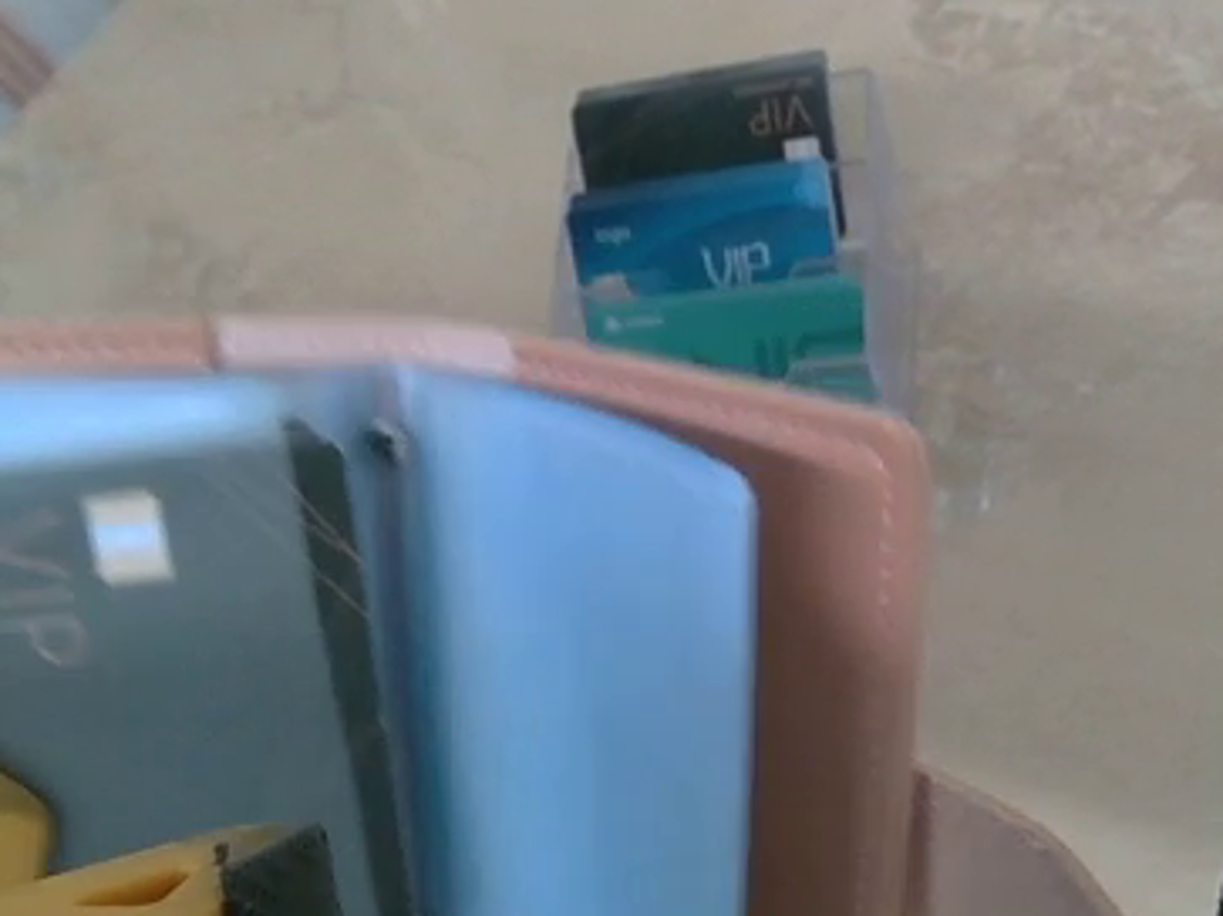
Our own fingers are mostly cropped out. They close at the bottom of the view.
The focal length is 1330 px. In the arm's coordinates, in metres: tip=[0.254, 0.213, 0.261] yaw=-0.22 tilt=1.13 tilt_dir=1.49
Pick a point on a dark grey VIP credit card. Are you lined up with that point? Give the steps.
Dark grey VIP credit card: pixel (143, 621)
Going straight down, the gripper lands: below the picture
Gap right in the picture ≈ -0.091 m
Gap up in the picture ≈ 0.047 m
Picture right, in the arm's axes = (cos(yaw), sin(yaw)) = (cos(-0.22), sin(-0.22)) = (0.976, -0.218)
Picture up, in the arm's axes = (-sin(yaw), cos(yaw)) = (0.218, 0.976)
Move = gap right × picture right + gap up × picture up = -0.091 × (0.976, -0.218) + 0.047 × (0.218, 0.976) = (-0.079, 0.066) m
Goal = tip + move = (0.254, 0.213) + (-0.079, 0.066) = (0.175, 0.279) m
Distance to move = √((-0.079)² + 0.066²) = 0.103 m
Lined up (within 0.02 m)? 0.103 ≥ 0.02, so no
